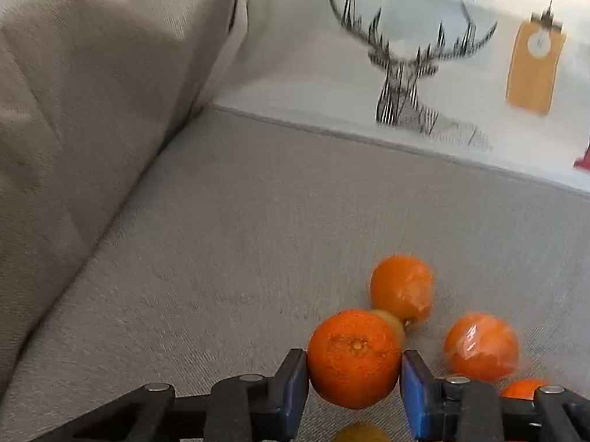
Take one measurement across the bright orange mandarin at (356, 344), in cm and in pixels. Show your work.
Real size ≈ 3.5 cm
Edge pixels: (356, 309), (356, 409)
Size in pixels = 409 - 309 = 100 px
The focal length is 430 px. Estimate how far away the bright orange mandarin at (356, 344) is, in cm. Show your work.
Distance = focal length · real size / size in pixels = 430 · 3.5 / 100 = 15.1 cm
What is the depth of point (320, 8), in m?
0.409
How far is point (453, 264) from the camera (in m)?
0.287
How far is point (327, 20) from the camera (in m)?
0.417
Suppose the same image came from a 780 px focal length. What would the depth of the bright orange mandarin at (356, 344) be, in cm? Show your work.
Distance = focal length · real size / size in pixels = 780 · 3.5 / 100 = 27.3 cm
